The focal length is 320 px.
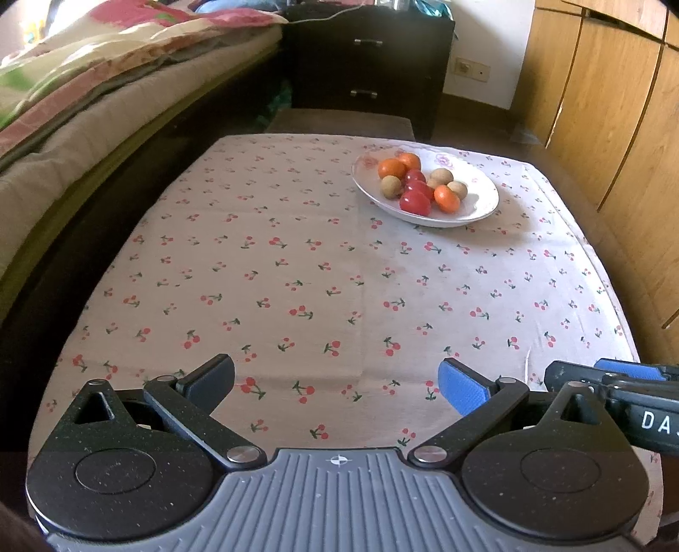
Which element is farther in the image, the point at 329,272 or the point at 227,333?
the point at 329,272

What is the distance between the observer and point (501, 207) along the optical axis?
392 mm

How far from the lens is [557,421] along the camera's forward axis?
0.06 m

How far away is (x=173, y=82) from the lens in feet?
1.20

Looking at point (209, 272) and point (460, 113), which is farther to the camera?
point (460, 113)

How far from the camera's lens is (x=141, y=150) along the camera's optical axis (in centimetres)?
34.4

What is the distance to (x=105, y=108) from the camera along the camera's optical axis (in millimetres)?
250

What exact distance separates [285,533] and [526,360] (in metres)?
0.27

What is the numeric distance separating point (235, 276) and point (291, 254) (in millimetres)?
59

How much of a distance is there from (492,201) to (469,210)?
0.03m

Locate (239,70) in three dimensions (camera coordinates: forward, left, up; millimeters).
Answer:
(601, 235, 514)

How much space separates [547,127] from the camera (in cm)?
95.4

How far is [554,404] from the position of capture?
0.237ft

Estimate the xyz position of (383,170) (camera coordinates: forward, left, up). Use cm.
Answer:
(37.7, -5.6, 14.6)

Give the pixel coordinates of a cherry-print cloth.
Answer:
(297,255)

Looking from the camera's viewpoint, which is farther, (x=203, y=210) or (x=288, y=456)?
(x=203, y=210)

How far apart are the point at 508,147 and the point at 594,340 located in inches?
50.10

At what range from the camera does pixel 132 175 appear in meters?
0.32
